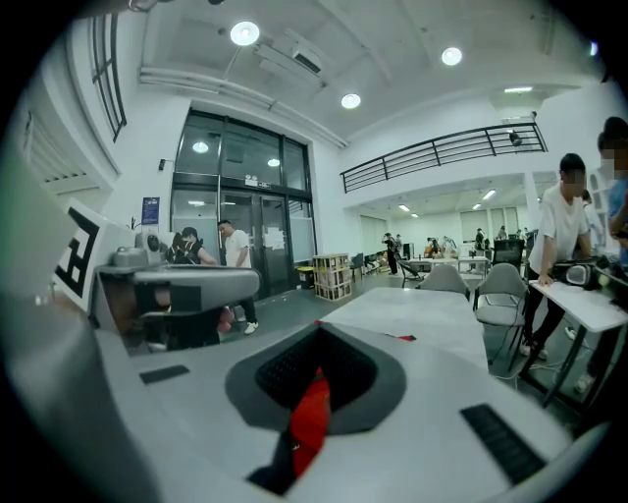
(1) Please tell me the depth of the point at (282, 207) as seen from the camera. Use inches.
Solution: 140.4 in, roughly.
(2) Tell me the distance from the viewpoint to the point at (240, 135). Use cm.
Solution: Looks like 280.0 cm.
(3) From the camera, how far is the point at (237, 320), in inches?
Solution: Looks like 80.6 in.
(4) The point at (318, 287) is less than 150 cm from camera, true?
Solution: nope
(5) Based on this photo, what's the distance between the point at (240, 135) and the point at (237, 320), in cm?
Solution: About 403.1 cm.
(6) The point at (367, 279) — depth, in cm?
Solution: Around 429.4 cm.
